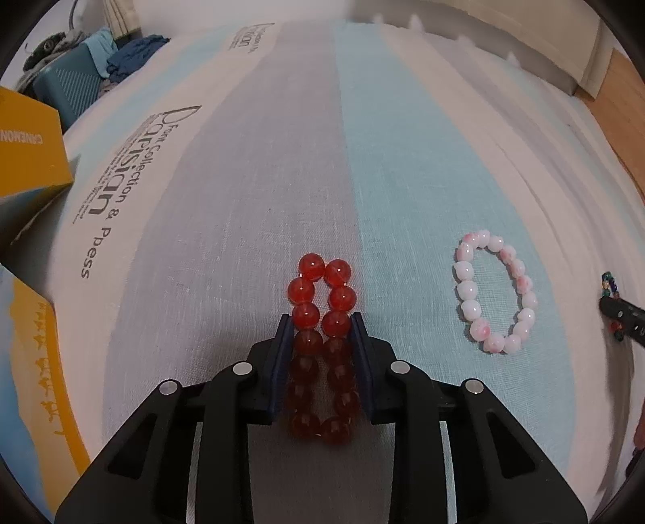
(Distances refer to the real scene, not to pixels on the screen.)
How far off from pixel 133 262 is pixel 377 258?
15.7 cm

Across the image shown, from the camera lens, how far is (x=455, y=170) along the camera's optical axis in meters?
0.182

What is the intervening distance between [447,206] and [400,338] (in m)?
0.104

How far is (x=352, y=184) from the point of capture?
16.6 cm

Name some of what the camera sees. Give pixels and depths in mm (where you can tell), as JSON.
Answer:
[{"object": "teal case", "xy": [72, 84]}, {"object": "striped bedsheet", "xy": [403, 141], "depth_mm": 199}, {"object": "red bead bracelet", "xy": [318, 290]}]

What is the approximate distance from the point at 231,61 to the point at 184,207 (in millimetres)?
444

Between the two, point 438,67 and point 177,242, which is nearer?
point 177,242

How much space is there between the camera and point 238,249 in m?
0.137

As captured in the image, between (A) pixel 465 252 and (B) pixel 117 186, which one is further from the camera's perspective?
(B) pixel 117 186

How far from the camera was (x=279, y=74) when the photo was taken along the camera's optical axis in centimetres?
29.6

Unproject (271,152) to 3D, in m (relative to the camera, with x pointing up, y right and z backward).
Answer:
(0.091, -0.040, -0.185)

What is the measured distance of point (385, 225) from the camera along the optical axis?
0.148 metres

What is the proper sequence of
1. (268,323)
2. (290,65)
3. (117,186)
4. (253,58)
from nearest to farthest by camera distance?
(268,323) < (117,186) < (290,65) < (253,58)

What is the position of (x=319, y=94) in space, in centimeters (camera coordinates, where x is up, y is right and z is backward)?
(20.6, -0.1, -25.0)

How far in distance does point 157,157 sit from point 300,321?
0.713ft

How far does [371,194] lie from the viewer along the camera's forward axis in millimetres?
161

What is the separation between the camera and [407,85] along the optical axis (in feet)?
0.937

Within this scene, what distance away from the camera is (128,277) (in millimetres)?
125
